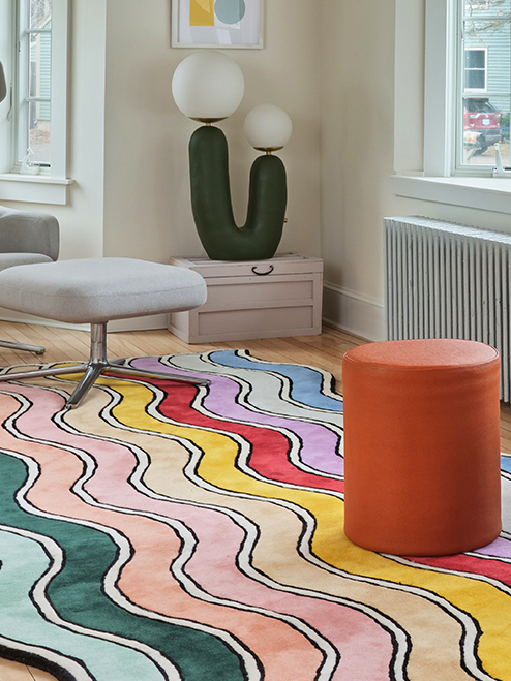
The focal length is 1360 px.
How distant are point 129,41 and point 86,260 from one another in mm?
1528

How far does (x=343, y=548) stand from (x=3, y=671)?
3.44ft

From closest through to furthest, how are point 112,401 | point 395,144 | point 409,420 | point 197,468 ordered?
point 409,420
point 197,468
point 112,401
point 395,144

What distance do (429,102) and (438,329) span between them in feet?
3.78

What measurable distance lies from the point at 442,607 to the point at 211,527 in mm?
813

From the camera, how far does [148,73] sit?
21.4 feet

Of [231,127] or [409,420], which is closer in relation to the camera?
[409,420]

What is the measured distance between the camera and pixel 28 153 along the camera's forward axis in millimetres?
6987

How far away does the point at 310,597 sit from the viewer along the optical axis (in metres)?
3.10

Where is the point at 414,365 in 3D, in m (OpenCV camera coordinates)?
(0.39, 0.06, 3.34)

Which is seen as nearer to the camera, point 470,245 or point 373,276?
point 470,245

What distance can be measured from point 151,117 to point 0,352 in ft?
4.56

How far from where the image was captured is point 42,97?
6907mm

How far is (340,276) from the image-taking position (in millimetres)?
6750

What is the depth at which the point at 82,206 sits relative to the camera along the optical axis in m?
6.64

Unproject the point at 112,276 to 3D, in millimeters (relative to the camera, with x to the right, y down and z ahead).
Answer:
(-532, -236, 5078)

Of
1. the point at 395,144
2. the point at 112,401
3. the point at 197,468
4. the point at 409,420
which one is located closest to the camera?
the point at 409,420

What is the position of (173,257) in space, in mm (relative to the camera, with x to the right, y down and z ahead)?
(-401, -401, 6666)

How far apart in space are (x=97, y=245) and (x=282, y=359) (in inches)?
47.0

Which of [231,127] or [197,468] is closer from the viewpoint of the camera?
[197,468]

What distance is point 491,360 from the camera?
345 cm

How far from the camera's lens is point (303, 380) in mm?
5470

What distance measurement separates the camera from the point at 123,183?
6.55 metres
